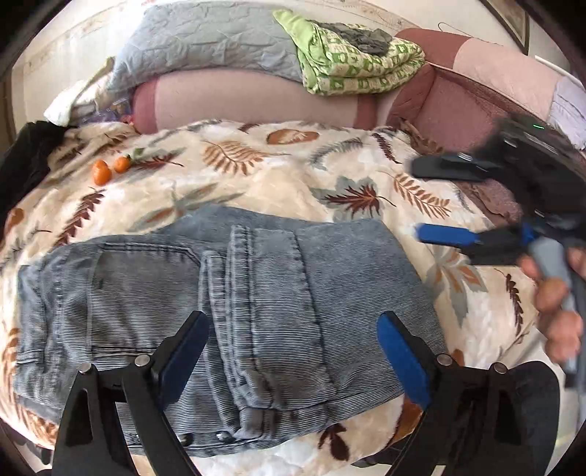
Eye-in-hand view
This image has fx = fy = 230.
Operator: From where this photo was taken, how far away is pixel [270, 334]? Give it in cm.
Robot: 16.0 centimeters
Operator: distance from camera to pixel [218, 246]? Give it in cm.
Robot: 20.6 centimeters
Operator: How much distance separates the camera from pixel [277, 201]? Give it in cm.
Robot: 29.5 centimeters
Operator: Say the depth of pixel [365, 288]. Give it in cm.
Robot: 20.0 centimeters
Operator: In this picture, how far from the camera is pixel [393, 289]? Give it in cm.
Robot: 20.3 centimeters
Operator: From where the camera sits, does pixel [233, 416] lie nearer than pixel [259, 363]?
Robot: Yes
